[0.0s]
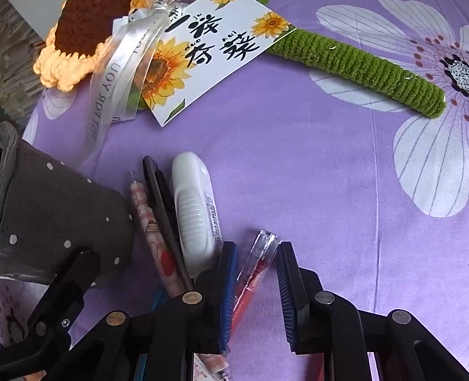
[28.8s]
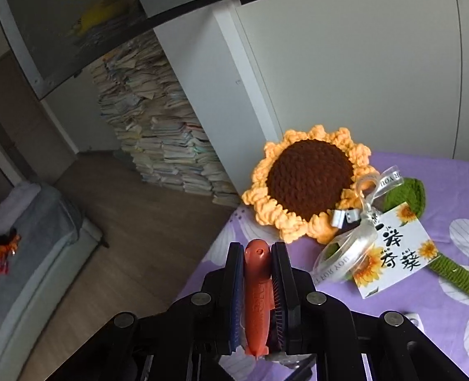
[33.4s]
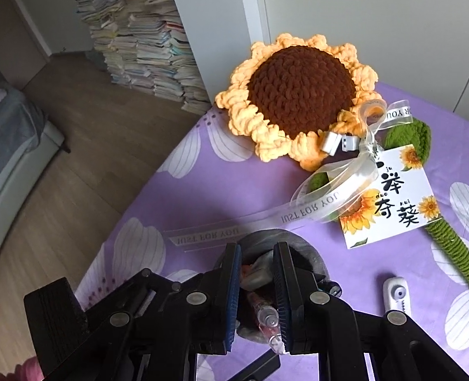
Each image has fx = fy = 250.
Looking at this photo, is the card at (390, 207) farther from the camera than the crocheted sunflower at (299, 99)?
Nope.
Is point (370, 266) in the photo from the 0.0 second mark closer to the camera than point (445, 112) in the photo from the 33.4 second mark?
Yep.
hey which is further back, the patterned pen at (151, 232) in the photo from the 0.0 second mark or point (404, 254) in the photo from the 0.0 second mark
patterned pen at (151, 232) in the photo from the 0.0 second mark
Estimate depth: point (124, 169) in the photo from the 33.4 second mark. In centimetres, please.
108.6
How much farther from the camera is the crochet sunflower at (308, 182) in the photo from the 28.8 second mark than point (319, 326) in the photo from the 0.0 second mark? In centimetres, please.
26.8
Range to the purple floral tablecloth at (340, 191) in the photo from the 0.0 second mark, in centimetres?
13.1
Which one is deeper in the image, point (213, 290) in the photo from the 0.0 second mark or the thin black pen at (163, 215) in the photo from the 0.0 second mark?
thin black pen at (163, 215) in the photo from the 0.0 second mark
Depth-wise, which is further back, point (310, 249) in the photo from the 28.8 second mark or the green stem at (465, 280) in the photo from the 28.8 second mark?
point (310, 249) in the photo from the 28.8 second mark
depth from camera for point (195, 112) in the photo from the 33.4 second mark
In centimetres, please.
116.0
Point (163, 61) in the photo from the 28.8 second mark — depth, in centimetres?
82.1
